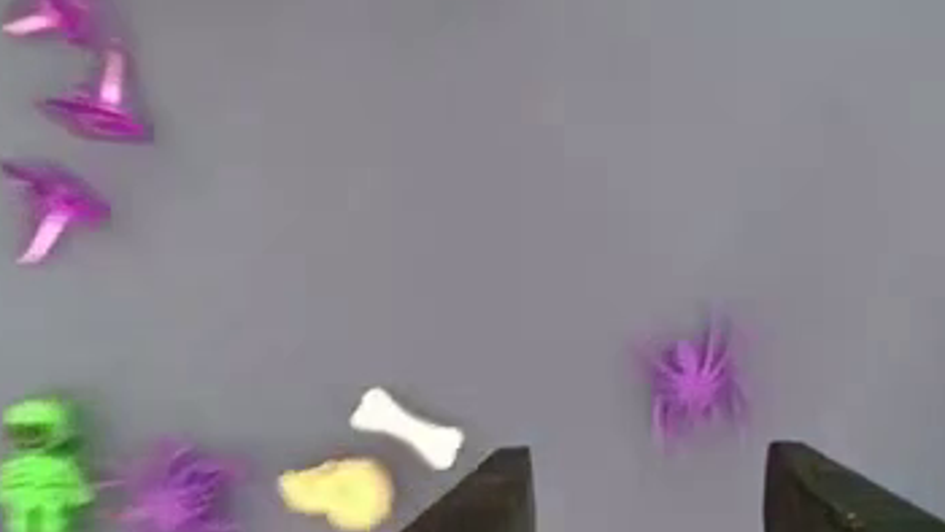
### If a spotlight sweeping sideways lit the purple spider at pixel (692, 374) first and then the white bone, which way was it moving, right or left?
Left

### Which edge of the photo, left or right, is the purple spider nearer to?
Right

